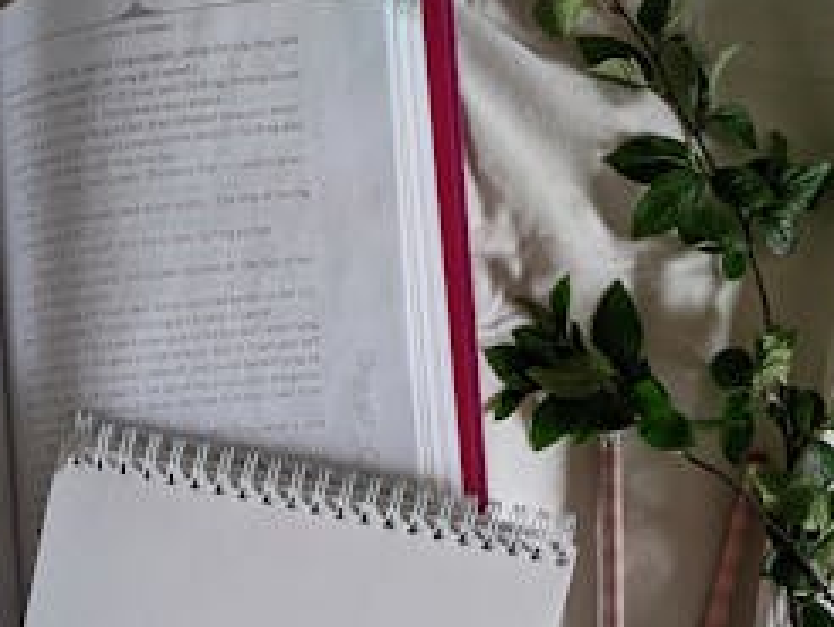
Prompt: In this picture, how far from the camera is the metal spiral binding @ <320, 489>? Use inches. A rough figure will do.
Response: Approx. 28 inches

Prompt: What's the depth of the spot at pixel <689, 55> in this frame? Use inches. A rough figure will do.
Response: Approx. 28 inches

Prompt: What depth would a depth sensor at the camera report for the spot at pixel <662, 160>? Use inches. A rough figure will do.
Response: Approx. 28 inches

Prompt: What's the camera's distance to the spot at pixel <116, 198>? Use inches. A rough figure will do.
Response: Approx. 28 inches

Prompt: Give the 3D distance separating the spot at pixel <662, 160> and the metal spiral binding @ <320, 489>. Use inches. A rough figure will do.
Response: Approx. 6 inches

